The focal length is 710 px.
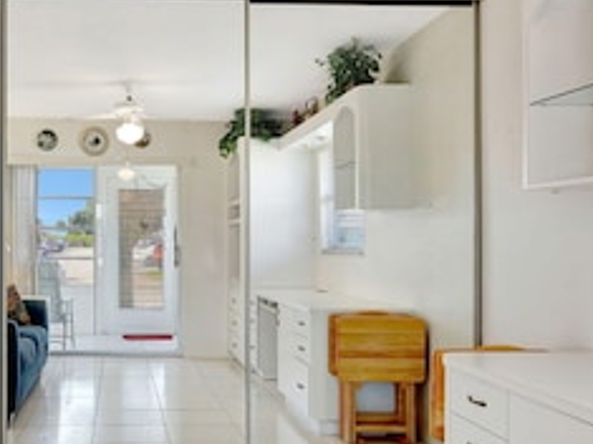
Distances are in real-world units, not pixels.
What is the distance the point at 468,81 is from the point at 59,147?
2795mm

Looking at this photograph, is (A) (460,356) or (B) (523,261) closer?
(A) (460,356)

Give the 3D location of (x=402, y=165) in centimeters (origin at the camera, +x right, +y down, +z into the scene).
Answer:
(54, -32, 432)

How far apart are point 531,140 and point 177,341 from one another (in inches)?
135

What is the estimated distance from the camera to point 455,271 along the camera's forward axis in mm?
3977

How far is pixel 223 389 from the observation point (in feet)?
16.7

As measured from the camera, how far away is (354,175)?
439 cm

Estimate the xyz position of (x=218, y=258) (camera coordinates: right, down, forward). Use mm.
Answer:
(-653, 293, 5607)

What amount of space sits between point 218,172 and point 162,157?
455 mm

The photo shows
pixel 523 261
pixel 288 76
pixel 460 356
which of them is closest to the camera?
pixel 460 356

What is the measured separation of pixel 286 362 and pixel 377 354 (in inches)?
32.0

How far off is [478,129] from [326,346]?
4.73 feet

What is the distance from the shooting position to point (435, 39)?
4.16 meters

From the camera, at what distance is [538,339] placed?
3319 mm

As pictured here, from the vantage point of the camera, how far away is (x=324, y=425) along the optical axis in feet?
14.1

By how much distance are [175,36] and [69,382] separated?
8.97 feet

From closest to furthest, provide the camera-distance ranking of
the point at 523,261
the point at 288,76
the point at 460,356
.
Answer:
the point at 460,356 < the point at 523,261 < the point at 288,76

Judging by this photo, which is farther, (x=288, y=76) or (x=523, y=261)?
(x=288, y=76)

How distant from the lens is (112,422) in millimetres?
4262

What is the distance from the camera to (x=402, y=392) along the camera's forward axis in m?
4.24

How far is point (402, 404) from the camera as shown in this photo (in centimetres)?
423

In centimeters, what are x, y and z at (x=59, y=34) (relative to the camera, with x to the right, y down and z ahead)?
(-134, -106, 381)
